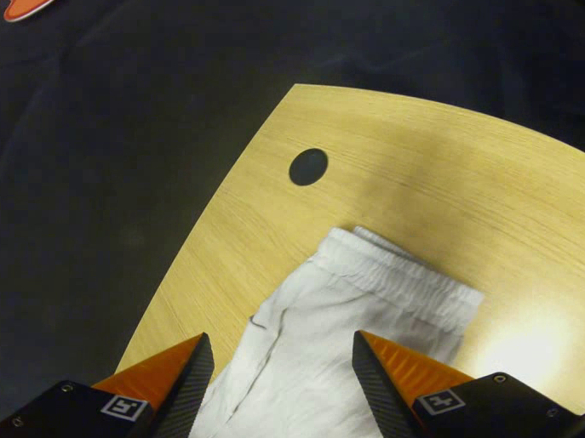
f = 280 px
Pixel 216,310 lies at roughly 0.335 m from the camera.
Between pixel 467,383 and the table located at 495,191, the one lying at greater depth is the table located at 495,191.
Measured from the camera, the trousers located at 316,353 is 0.223 m away.
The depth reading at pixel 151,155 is 0.326 m.
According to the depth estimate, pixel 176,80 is 0.293 m from the camera.
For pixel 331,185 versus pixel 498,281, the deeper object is pixel 331,185.
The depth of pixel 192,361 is 0.106 m.
